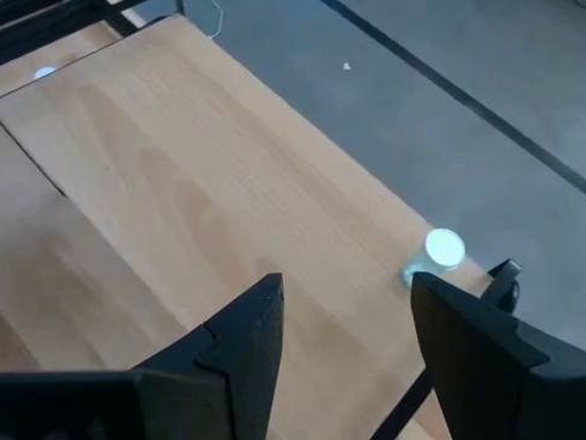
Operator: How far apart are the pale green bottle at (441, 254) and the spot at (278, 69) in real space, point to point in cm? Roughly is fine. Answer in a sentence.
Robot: From the pale green bottle at (441, 254) to the spot at (278, 69) it is 165 cm.
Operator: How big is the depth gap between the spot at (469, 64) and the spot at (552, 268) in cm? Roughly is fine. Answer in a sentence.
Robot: Subtracting the depth of the spot at (552, 268) from that of the spot at (469, 64) gives 43 cm.
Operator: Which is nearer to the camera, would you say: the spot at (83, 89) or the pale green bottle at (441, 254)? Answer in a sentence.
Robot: Weighing the spot at (83, 89) against the pale green bottle at (441, 254) for camera distance, the nearer is the pale green bottle at (441, 254).
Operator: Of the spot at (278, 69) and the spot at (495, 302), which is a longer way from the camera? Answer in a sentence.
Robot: Between the spot at (278, 69) and the spot at (495, 302), the more distant from the lens is the spot at (278, 69).
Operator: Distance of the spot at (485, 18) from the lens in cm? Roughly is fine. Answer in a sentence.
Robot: From where the picture was taken, the spot at (485, 18) is about 199 cm away.
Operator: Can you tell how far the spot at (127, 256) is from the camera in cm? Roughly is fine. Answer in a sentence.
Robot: The photo places the spot at (127, 256) at a depth of 30 cm.
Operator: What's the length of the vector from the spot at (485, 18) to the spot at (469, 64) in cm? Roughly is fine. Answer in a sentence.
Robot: The spot at (485, 18) and the spot at (469, 64) are 37 cm apart.
